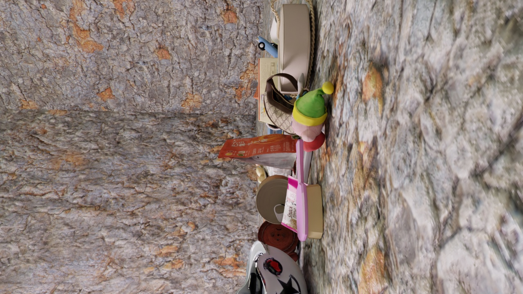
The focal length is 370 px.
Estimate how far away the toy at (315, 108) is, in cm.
75.5
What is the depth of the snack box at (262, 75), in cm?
117.2
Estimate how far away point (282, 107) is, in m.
0.856
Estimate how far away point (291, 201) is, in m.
0.943
